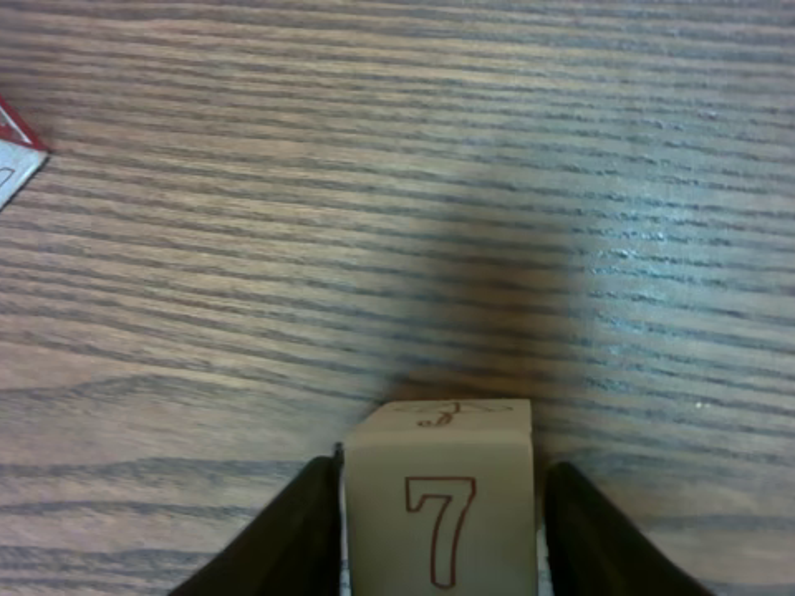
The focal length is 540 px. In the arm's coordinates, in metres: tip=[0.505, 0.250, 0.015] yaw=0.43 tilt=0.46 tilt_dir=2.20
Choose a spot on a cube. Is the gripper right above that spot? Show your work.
Cube: at (438, 454)
Going straight down, the gripper lands at: (456, 493)
Gap right in the picture ≈ 0.000 m
Gap up in the picture ≈ 0.011 m
Picture right, in the arm's axes = (cos(yaw), sin(yaw)) = (cos(0.43), sin(0.43)) = (0.909, 0.417)
Picture up, in the arm's axes = (-sin(yaw), cos(yaw)) = (-0.417, 0.909)
Move = gap right × picture right + gap up × picture up = 0.000 × (0.909, 0.417) + 0.011 × (-0.417, 0.909) = (-0.005, 0.010) m
New position = tip + move = (0.505, 0.250) + (-0.005, 0.010) = (0.500, 0.260) m
Length of the move = √((-0.005)² + 0.010²) = 0.011 m
Lined up (within 0.02 m)? 0.011 < 0.02, so yes
